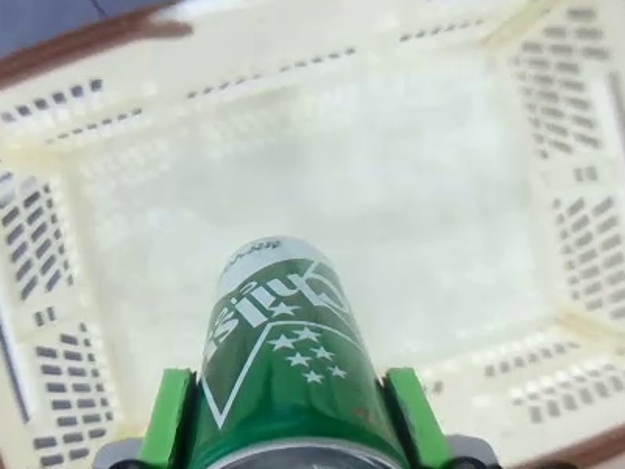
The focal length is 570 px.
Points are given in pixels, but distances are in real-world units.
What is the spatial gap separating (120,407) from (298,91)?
28.3 cm

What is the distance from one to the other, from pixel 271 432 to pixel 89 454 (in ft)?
0.98

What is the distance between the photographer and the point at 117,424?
1.324 feet

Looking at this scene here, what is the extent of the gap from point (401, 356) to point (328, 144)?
17.3cm

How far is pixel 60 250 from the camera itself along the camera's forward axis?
38.4 cm

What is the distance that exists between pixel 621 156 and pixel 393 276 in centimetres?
19.6

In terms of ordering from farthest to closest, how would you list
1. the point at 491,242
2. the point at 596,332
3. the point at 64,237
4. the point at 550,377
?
the point at 491,242 → the point at 64,237 → the point at 596,332 → the point at 550,377

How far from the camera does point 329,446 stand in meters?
0.10

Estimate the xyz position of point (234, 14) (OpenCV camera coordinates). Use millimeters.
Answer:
(-33, -98, 237)

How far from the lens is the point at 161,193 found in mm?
421

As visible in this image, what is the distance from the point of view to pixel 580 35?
0.961 feet

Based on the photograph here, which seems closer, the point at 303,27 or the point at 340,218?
the point at 303,27

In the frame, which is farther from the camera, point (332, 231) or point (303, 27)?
point (332, 231)

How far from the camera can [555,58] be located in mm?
335

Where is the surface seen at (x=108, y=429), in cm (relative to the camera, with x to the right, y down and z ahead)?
(-14.8, 14.5, 38.1)

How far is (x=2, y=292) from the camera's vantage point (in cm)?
29.0

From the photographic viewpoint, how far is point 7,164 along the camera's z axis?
32.6 centimetres
